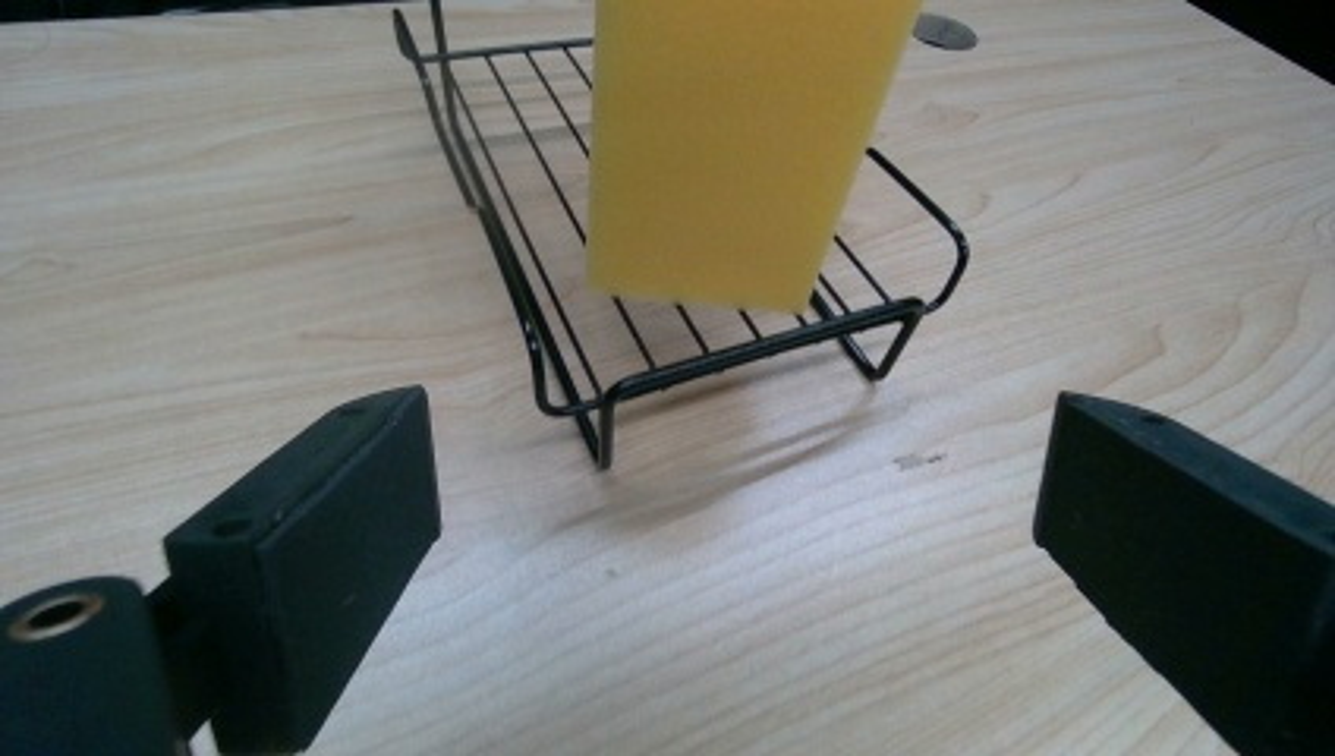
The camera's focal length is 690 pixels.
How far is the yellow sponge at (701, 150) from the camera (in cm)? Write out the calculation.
True size ~ 6.7 cm
Endpoints: (594, 147), (862, 156)
Size in pixels = sqrt((862 - 594)**2 + (156 - 147)**2) = 268 px
Depth = focal length * true size / size in pixels = 690 * 6.7 / 268 = 17.2 cm
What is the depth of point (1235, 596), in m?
0.067
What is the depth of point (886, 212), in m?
0.314
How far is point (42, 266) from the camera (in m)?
0.235
